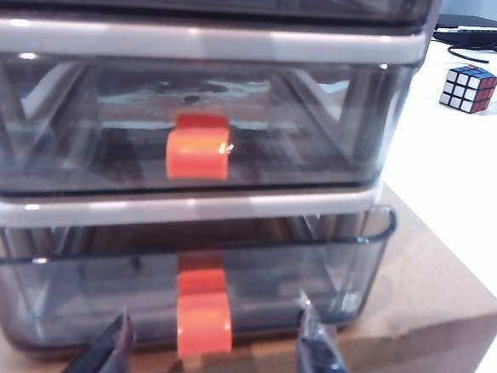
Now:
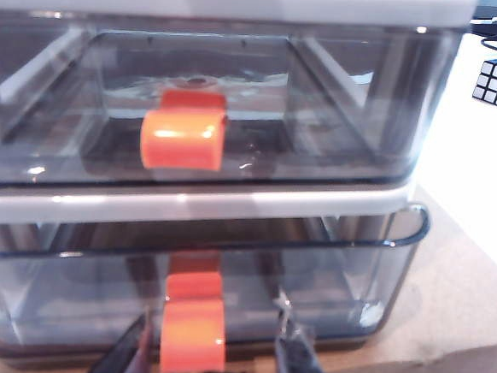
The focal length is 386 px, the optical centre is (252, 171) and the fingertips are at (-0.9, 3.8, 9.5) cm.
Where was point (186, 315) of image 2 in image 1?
[196, 307]
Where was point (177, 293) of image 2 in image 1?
[187, 288]
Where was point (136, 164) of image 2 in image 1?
[152, 175]
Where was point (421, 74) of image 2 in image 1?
[384, 99]
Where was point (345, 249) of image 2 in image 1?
[327, 246]
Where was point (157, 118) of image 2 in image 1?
[178, 138]
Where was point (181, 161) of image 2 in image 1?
[198, 172]
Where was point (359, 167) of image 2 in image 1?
[335, 173]
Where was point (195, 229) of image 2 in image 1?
[190, 230]
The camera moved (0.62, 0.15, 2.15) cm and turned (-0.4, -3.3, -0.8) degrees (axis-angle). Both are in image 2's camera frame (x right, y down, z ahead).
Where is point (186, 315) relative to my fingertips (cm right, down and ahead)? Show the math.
Same point in image 1: (196, 307)
Lens distortion: small
With the camera's turn undone = (196, 307) rotated by (0.4, 3.3, 0.8) degrees = (217, 302)
Shift in x = 217 − 186 = 31 px
Pixels from centre = 217 − 252 = -35 px
Depth = (focal length × move right − pixels from centre × move ahead) / shift = (386 × 0.62 − (-35) × 2.15) / 31 = (239.32 − (-75.25)) / 31 = 314.57 / 31 = 10.1 cm
Right of the camera = (x − centre x) × depth / focal length = (186 − 252) × 10.1 / 386 = -1.7 cm
Down from the camera = (y − centre y) × depth / focal length = (315 − 171) × 10.1 / 386 = 3.8 cm
Offset = (right, down, depth) − fingertips = (-1.7, 3.8, 10.1) − (-0.9, 3.8, 9.5) = (-0.8, 0.0, 0.6) cm
Between the fingers? maybe
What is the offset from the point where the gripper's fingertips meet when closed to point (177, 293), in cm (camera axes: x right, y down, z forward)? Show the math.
Same point in image 1: (187, 288)
Lens distortion: small
With the camera's turn undone = (187, 288) rotated by (0.4, 3.3, 0.8) degrees = (208, 283)
Shift in x = 208 − 177 = 31 px
Pixels from centre = 208 − 252 = -44 px
Depth = (focal length × move right − pixels from centre × move ahead) / shift = (386 × 0.62 − (-44) × 2.15) / 31 = (239.32 − (-94.6)) / 31 = 333.92 / 31 = 10.8 cm
Right of the camera = (x − centre x) × depth / focal length = (177 − 252) × 10.8 / 386 = -2.1 cm
Down from the camera = (y − centre y) × depth / focal length = (293 − 171) × 10.8 / 386 = 3.4 cm
Offset = (right, down, depth) − fingertips = (-2.1, 3.4, 10.8) − (-0.9, 3.8, 9.5) = (-1.2, -0.4, 1.3) cm
Between the fingers? maybe
